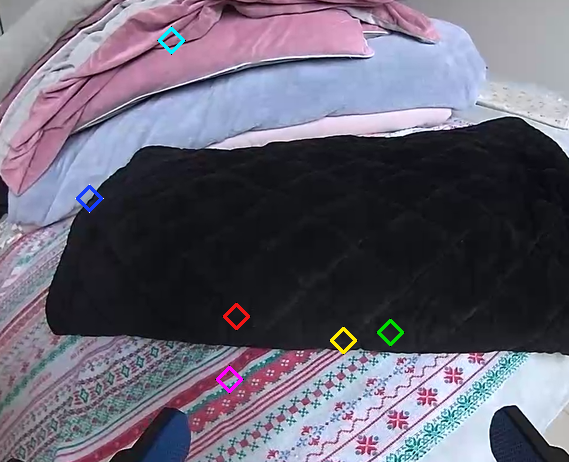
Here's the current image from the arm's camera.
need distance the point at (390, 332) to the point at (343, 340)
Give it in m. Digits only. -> 0.036
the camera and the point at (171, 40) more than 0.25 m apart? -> Yes
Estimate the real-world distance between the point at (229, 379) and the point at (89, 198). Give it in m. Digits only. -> 0.450
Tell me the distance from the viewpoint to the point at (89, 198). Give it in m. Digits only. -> 0.562
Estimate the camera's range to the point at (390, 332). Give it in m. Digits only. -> 0.242
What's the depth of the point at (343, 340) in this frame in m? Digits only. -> 0.251
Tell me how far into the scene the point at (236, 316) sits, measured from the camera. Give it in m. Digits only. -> 0.254
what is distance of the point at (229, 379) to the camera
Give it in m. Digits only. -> 0.281
